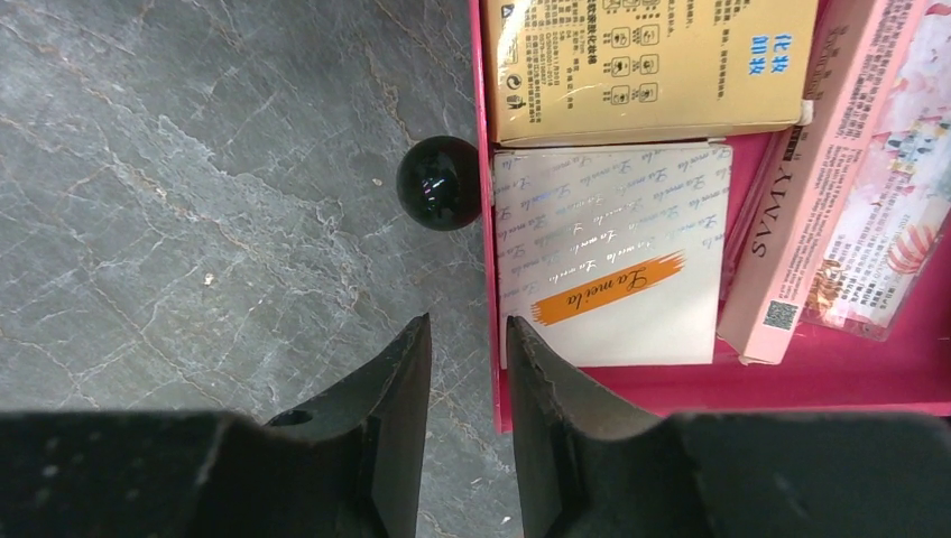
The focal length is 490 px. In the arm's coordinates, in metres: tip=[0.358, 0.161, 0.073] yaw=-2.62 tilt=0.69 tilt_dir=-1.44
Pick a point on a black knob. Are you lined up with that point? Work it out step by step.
Black knob: pixel (439, 200)
Spot straight below the gripper: (425, 273)
Offset right in the picture ≈ -0.005 m (as if seen from straight overhead; perspective puts the point's pixel right of the landing spot)
Offset up in the picture ≈ 0.037 m
Picture right, in the arm's axes = (cos(yaw), sin(yaw)) = (cos(-2.62), sin(-2.62)) = (-0.867, -0.498)
Picture up, in the arm's axes = (-sin(yaw), cos(yaw)) = (0.498, -0.867)
Move = offset right × picture right + offset up × picture up = -0.005 × (-0.867, -0.498) + 0.037 × (0.498, -0.867) = (0.023, -0.030) m
New position = tip + move = (0.358, 0.161) + (0.023, -0.030) = (0.381, 0.131) m
Distance to move = √(0.023² + (-0.030)²) = 0.038 m
Lined up (within 0.02 m)? 0.038 ≥ 0.02, so no
